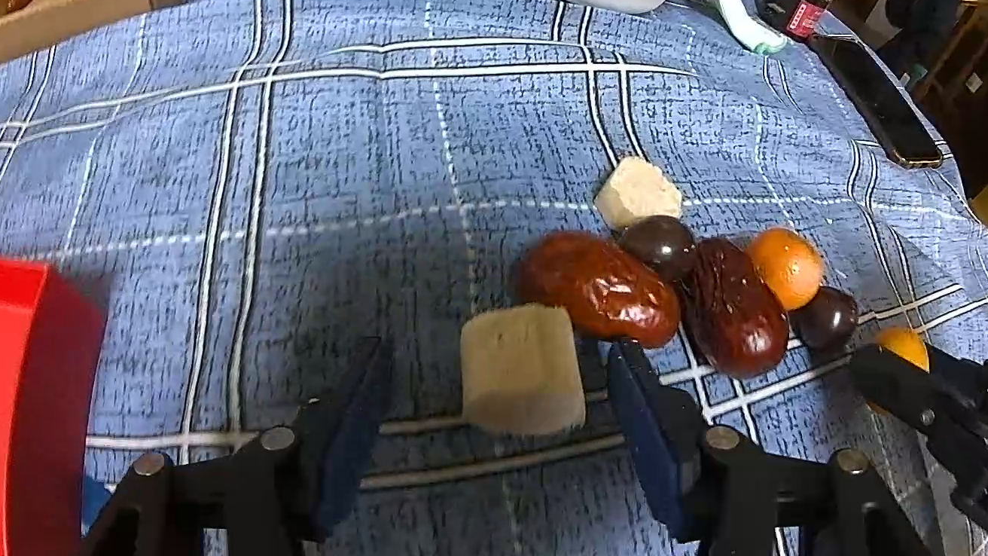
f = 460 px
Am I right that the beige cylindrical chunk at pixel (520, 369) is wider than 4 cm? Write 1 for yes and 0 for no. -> 0
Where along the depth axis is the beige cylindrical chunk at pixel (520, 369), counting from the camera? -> 0.100 m.
